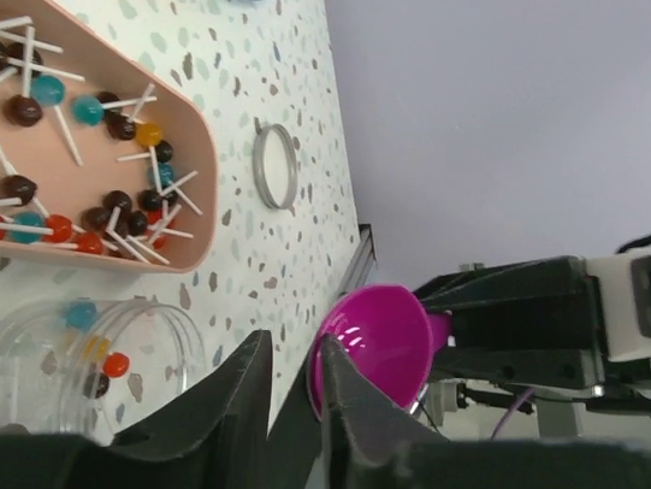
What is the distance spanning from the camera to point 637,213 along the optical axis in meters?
0.718

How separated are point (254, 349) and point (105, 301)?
0.599 ft

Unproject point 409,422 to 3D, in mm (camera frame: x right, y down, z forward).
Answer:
(14, 29, 76)

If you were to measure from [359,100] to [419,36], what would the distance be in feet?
0.418

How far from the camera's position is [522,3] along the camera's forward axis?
64.2 cm

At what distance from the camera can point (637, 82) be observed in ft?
2.119

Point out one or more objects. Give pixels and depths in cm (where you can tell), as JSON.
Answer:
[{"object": "candies", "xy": [25, 111], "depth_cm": 20.4}, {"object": "clear round container", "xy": [83, 354]}, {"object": "metal ring", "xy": [276, 165]}]

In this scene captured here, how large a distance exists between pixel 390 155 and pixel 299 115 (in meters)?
0.264

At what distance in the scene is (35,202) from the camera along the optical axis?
0.214 meters

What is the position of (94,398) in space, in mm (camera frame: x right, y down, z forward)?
(-119, 79, 235)

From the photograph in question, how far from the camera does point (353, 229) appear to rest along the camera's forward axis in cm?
77.2

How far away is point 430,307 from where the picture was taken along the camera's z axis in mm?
281

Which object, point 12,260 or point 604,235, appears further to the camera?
point 604,235

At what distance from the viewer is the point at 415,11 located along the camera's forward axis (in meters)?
0.680

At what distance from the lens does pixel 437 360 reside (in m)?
0.283

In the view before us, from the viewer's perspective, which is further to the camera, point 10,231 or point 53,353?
point 53,353

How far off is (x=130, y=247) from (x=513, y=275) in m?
0.215

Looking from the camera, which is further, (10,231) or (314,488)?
(314,488)
